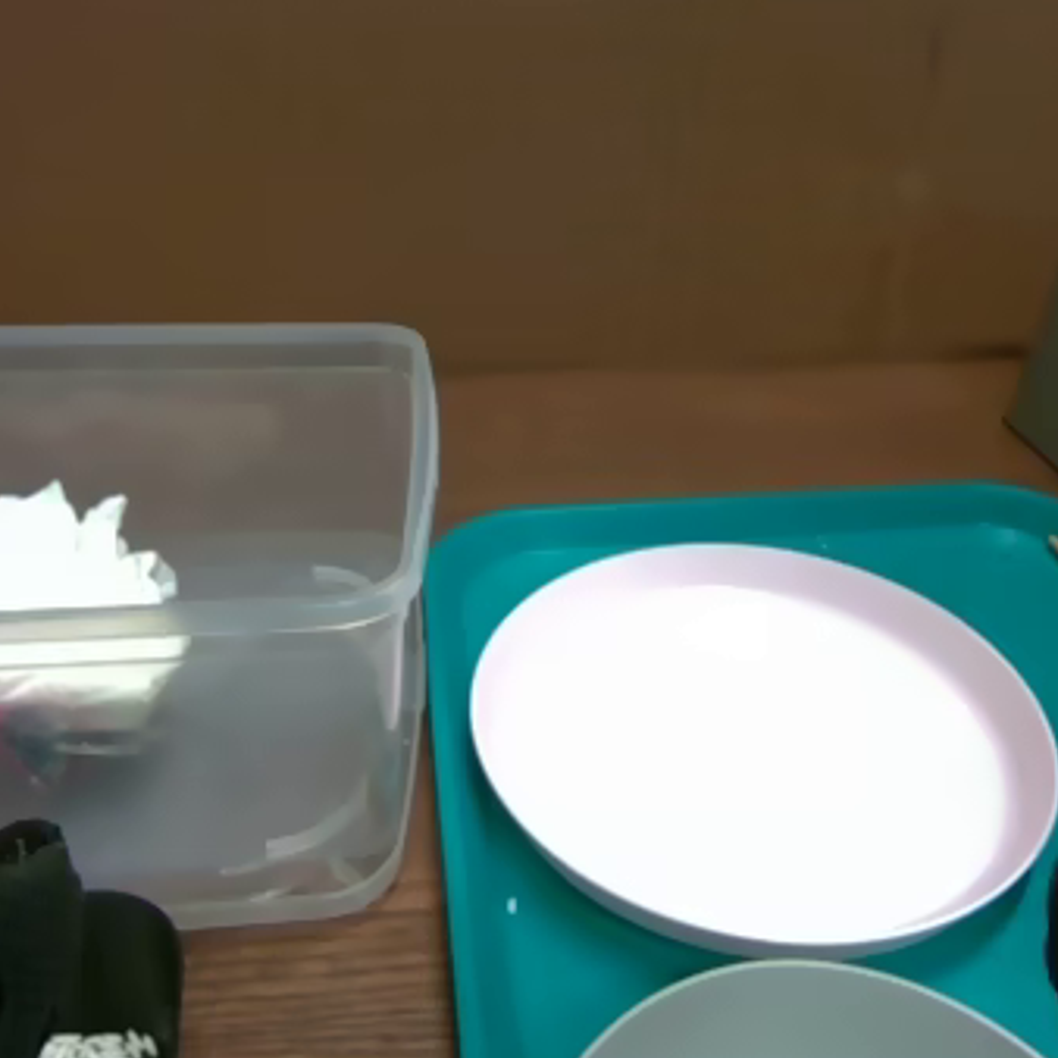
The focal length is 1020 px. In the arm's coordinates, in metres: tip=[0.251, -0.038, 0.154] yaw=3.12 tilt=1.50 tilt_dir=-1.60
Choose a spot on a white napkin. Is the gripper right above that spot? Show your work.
White napkin: pixel (7, 558)
Spot straight below the gripper: below the picture
Error right in the picture ≈ -0.176 m
Error up in the picture ≈ 0.210 m
Picture right, in the arm's axes = (cos(yaw), sin(yaw)) = (cos(3.12), sin(3.12)) = (-1.000, 0.022)
Picture up, in the arm's axes = (-sin(yaw), cos(yaw)) = (-0.022, -1.000)
Move = error right × picture right + error up × picture up = -0.176 × (-1.000, 0.022) + 0.210 × (-0.022, -1.000) = (0.171, -0.214) m
New position = tip + move = (0.251, -0.038) + (0.171, -0.214) = (0.422, -0.252) m
Distance to move = √(0.171² + (-0.214)²) = 0.274 m
Lined up (within 0.02 m)? 0.274 ≥ 0.02, so no
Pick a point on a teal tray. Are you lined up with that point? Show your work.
Teal tray: pixel (555, 965)
Spot straight below the gripper: below the picture
Error right in the picture ≈ 0.005 m
Error up in the picture ≈ 0.108 m
Picture right, in the arm's axes = (cos(yaw), sin(yaw)) = (cos(3.12), sin(3.12)) = (-1.000, 0.022)
Picture up, in the arm's axes = (-sin(yaw), cos(yaw)) = (-0.022, -1.000)
Move = error right × picture right + error up × picture up = 0.005 × (-1.000, 0.022) + 0.108 × (-0.022, -1.000) = (-0.007, -0.108) m
New position = tip + move = (0.251, -0.038) + (-0.007, -0.108) = (0.244, -0.146) m
Distance to move = √((-0.007)² + (-0.108)²) = 0.108 m
Lined up (within 0.02 m)? 0.108 ≥ 0.02, so no
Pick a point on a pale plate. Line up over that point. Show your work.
Pale plate: pixel (765, 740)
Spot straight below the gripper: below the picture
Error right in the picture ≈ 0.074 m
Error up in the picture ≈ 0.193 m
Picture right, in the arm's axes = (cos(yaw), sin(yaw)) = (cos(3.12), sin(3.12)) = (-1.000, 0.022)
Picture up, in the arm's axes = (-sin(yaw), cos(yaw)) = (-0.022, -1.000)
Move = error right × picture right + error up × picture up = 0.074 × (-1.000, 0.022) + 0.193 × (-0.022, -1.000) = (-0.078, -0.191) m
New position = tip + move = (0.251, -0.038) + (-0.078, -0.191) = (0.173, -0.229) m
Distance to move = √((-0.078)² + (-0.191)²) = 0.206 m
Lined up to begin with (within 0.02 m)? 0.206 ≥ 0.02, so no
